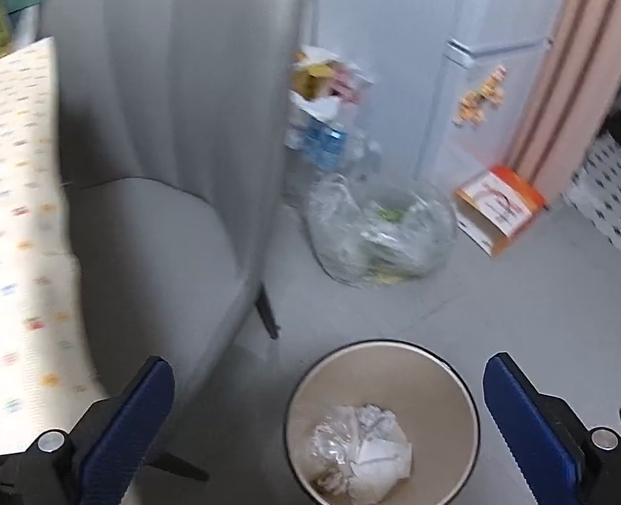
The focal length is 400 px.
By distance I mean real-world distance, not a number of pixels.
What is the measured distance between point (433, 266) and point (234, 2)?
0.762 metres

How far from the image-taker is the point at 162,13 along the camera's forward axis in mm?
455

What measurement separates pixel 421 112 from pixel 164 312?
743 mm

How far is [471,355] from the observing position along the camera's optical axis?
92.6 centimetres

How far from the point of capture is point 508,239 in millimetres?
1072

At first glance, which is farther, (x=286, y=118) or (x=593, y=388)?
(x=593, y=388)

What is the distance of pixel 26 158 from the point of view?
0.237 metres

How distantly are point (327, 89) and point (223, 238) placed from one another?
65.9 centimetres

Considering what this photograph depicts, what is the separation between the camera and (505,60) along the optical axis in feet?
2.567

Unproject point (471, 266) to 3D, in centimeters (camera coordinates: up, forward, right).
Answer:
(-4.3, 108.9, 46.8)

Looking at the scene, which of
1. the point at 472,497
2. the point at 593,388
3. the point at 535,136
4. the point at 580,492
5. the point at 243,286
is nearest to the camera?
the point at 580,492

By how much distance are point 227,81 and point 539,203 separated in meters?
1.093

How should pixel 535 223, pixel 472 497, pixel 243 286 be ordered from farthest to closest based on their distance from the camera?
pixel 535 223 → pixel 472 497 → pixel 243 286

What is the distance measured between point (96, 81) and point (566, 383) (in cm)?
125.6

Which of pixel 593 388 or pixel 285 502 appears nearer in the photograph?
pixel 285 502

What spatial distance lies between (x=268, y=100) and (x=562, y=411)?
36.4 centimetres

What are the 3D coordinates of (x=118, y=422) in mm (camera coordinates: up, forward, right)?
(-38, 76, -44)

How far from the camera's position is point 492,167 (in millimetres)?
1191

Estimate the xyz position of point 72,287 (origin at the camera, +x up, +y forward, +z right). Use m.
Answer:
(-0.021, 0.208, -0.144)

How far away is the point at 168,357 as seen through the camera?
457 mm

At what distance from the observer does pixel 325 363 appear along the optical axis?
1.577ft

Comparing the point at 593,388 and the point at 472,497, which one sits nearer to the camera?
the point at 472,497

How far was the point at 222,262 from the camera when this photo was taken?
54.4 centimetres
